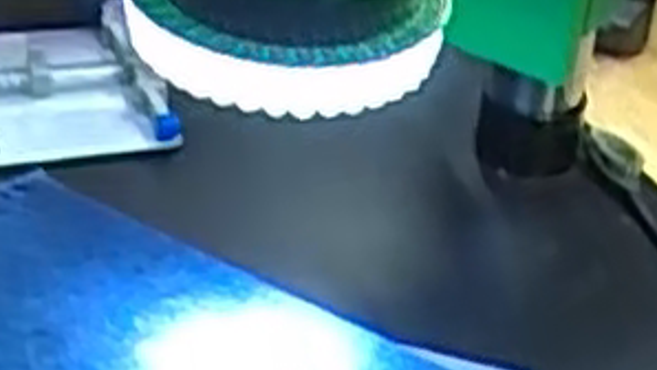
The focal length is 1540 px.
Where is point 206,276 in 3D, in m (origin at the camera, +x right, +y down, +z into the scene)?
(-0.035, 0.027, 0.455)

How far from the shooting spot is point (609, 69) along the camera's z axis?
625 mm

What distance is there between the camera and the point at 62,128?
1.678 feet

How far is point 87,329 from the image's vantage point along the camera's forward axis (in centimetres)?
43.3

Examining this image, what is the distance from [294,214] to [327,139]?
0.132 ft

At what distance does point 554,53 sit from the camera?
1.437 feet

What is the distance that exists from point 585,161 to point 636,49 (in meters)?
0.124

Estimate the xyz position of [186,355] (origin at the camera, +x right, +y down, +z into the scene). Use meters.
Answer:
(-0.039, 0.047, 0.428)

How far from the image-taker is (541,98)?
492 millimetres

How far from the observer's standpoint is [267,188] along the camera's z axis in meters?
0.501

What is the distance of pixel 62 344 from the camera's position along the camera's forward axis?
423mm

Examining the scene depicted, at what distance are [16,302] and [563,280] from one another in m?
0.162

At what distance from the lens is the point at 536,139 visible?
0.515 metres

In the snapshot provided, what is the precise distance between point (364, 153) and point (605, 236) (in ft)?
0.267

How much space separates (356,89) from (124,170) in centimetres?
18.1

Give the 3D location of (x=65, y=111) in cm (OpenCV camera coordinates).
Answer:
(-8.6, -2.4, 52.1)

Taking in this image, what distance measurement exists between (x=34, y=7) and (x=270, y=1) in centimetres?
24.7

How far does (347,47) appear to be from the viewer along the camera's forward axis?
0.340 metres
